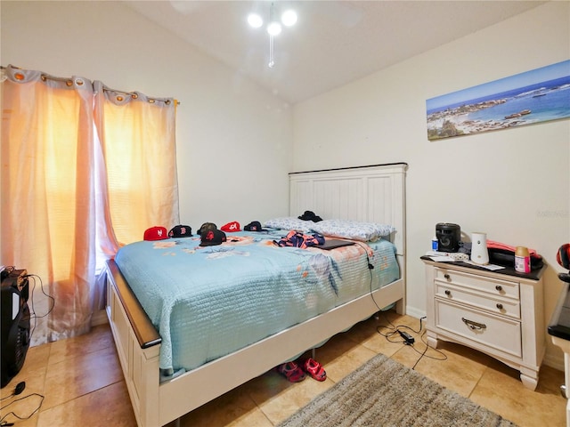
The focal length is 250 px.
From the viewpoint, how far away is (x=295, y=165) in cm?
377

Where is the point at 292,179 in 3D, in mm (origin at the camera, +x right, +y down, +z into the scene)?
(112, -509, 3684)

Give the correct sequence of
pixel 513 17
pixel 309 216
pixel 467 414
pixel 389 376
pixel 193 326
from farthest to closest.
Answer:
1. pixel 309 216
2. pixel 513 17
3. pixel 389 376
4. pixel 467 414
5. pixel 193 326

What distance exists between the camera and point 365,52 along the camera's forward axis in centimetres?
249

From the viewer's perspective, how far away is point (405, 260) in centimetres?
248

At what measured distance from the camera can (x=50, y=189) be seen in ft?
6.62

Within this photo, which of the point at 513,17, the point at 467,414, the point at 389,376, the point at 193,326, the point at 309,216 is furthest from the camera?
the point at 309,216

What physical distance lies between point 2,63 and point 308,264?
2712 mm

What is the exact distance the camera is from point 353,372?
64.4 inches

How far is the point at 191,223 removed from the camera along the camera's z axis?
2805mm

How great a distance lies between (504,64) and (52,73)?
3.62 m

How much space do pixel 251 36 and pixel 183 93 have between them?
3.09 ft

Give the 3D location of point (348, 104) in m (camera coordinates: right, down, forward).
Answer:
(0.77, -1.32, 3.01)

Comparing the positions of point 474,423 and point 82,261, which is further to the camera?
point 82,261

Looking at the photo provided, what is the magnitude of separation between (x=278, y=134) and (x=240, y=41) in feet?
4.12

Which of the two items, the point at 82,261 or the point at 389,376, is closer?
the point at 389,376

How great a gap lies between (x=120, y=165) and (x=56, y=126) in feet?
1.67

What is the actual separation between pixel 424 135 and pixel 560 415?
209cm

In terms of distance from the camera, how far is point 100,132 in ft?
7.04

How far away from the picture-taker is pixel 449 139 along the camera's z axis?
7.27 feet

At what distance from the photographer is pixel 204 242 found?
2004mm

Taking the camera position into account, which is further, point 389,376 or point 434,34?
point 434,34

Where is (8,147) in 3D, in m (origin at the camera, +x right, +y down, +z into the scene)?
(-2.05, -0.49, 1.84)
